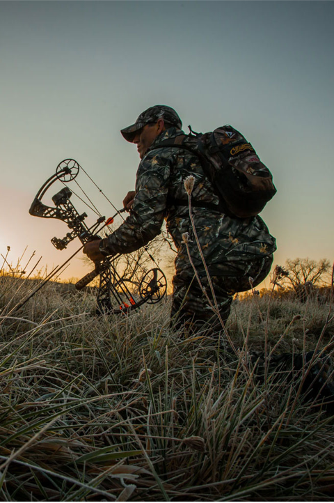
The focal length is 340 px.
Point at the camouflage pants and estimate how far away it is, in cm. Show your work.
Position in the image: (223, 290)
Edge pixels: (170, 315), (272, 261)
Span in pixels = √((272 - 170)² + (315 - 261)²) = 115 px
Physical span ≈ 48.0 cm
Distance from the camera = focal length · physical span / span in pixels = 340 · 48.0 / 115 = 141.9 cm
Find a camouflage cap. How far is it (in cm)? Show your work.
Position in the image: (152, 118)
Edge pixels: (120, 132), (175, 111)
Span in pixels = √((175 - 120)² + (132 - 111)²) = 59 px
Physical span ≈ 29.3 cm
Distance from the camera = focal length · physical span / span in pixels = 340 · 29.3 / 59 = 168.8 cm
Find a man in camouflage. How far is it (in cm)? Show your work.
Position in the image: (211, 226)
Edge pixels: (132, 126), (228, 314)
Span in pixels = √((228 - 132)² + (314 - 126)²) = 211 px
Physical span ≈ 89.6 cm
Distance from the camera = focal length · physical span / span in pixels = 340 · 89.6 / 211 = 144.4 cm
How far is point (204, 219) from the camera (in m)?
1.42
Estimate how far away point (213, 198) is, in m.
1.43
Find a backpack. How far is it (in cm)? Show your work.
Position in the image: (228, 170)
Edge pixels: (189, 128), (264, 205)
Span in pixels = √((264 - 189)² + (205 - 128)²) = 107 px
Physical span ≈ 42.7 cm
Distance from the camera = focal length · physical span / span in pixels = 340 · 42.7 / 107 = 135.7 cm
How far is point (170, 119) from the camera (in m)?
1.67
